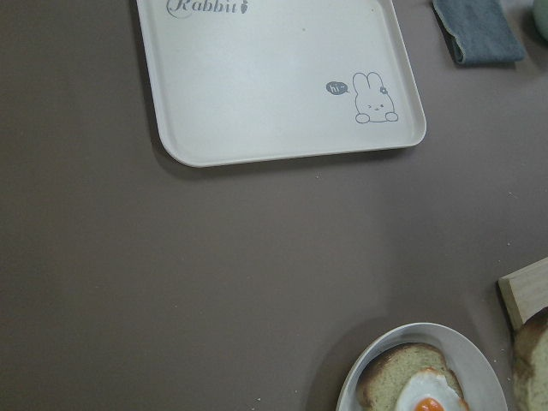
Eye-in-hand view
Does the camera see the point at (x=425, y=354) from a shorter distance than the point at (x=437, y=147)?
yes

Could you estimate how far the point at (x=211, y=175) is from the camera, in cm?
The camera is 37.2 centimetres from the point at (x=211, y=175).

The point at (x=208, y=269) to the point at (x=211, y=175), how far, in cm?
Around 8.7 centimetres.

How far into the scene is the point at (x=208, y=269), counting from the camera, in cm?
I'd say 35.2 centimetres.

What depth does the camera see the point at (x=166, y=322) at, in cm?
Estimated at 33.0 centimetres.

